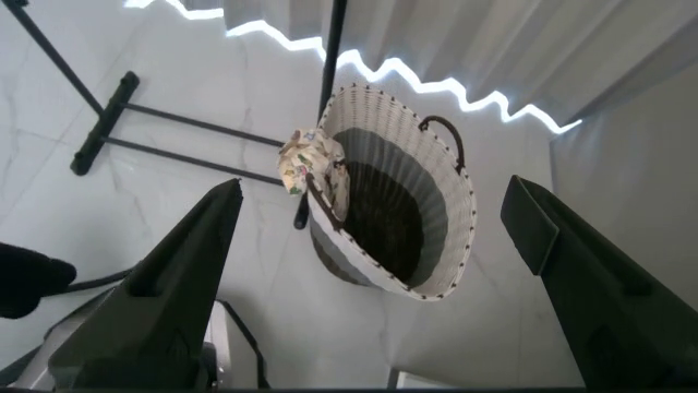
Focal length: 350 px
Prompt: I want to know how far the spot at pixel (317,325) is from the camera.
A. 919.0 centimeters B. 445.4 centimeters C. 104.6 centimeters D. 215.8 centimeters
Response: C.

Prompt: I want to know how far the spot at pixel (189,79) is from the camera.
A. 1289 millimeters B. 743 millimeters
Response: A.

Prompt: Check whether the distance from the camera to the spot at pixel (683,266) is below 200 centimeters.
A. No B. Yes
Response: B.

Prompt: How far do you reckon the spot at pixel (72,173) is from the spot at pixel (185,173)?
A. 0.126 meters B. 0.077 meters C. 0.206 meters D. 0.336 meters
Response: D.

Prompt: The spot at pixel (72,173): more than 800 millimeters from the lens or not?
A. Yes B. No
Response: A.

